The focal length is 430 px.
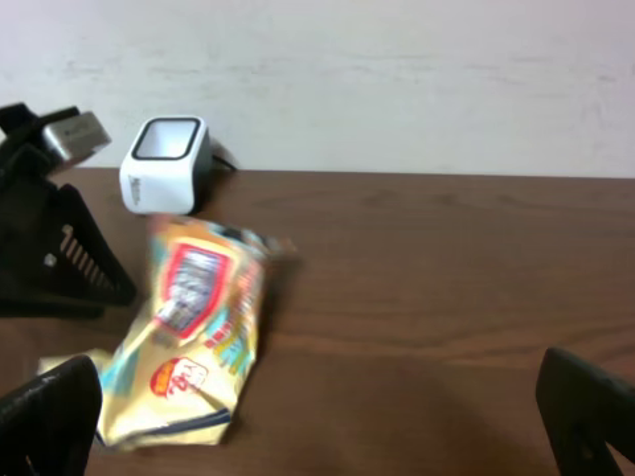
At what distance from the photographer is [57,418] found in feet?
0.246

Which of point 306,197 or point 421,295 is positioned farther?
point 306,197

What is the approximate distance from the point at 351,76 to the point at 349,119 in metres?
0.054

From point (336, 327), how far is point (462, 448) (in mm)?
124

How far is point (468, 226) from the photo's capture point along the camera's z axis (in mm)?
461

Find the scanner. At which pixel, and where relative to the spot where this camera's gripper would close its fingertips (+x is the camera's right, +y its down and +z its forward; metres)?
(163, 161), offset (-0.169, -0.119, 0.378)

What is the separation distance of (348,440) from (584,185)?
0.457m

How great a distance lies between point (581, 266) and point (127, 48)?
22.45 inches

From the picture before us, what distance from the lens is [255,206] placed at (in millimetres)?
515

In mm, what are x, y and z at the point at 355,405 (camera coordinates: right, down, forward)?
(24, 108, 278)

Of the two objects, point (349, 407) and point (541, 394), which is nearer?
point (541, 394)

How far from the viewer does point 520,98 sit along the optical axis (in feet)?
1.681

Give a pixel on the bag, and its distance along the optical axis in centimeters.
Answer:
[196,336], 27.2 centimeters

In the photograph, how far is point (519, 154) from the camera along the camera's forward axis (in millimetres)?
547

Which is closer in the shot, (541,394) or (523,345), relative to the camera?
(541,394)

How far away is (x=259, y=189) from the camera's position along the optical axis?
553 millimetres

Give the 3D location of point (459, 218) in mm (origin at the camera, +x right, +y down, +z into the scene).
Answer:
(156, -21, 475)

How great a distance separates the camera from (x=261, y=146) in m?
0.584

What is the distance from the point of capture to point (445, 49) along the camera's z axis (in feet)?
1.624
